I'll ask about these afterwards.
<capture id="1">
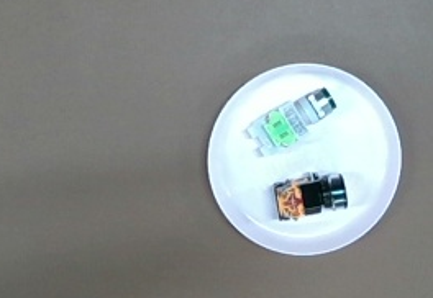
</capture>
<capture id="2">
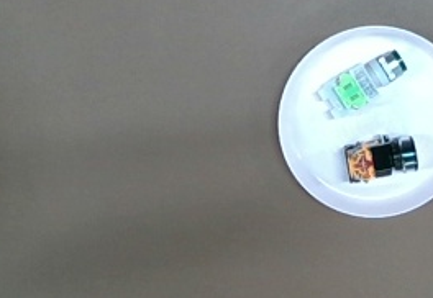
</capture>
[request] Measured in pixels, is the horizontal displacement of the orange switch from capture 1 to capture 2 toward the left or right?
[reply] Right.
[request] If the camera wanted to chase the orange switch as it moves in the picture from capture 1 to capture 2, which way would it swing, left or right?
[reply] Right.
